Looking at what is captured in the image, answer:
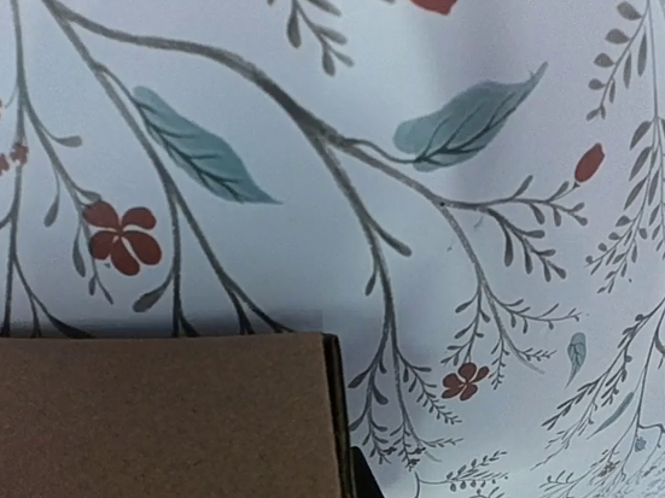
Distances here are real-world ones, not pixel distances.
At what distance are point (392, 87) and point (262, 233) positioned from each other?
3.3cm

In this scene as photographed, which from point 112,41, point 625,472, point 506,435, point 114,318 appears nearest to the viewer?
point 112,41

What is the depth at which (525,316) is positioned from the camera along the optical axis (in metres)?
0.09

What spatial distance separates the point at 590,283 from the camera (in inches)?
3.63

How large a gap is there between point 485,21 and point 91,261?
3.22 inches

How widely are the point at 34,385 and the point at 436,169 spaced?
0.08 meters

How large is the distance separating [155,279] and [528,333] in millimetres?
88

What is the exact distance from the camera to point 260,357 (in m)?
0.07

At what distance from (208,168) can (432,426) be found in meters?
0.09

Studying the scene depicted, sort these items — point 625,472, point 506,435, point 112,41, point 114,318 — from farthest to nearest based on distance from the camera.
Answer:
1. point 625,472
2. point 506,435
3. point 114,318
4. point 112,41

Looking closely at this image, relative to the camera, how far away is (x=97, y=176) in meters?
0.06

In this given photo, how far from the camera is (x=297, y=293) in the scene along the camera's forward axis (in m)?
0.08

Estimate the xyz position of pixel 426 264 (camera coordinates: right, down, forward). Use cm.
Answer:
(1.9, 0.3, 8.0)

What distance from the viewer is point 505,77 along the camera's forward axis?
0.06 meters

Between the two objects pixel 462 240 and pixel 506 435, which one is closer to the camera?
pixel 462 240

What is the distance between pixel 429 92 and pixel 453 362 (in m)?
0.06

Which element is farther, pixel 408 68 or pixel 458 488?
pixel 458 488

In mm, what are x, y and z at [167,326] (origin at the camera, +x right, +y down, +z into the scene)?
(-33, 16, 77)

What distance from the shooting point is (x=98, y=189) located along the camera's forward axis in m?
0.06

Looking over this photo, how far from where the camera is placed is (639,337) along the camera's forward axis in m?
0.11

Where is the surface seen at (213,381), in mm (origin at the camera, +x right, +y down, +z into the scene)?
(-20, 22, 64)

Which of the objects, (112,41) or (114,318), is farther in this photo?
(114,318)

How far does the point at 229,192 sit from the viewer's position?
6.6 cm
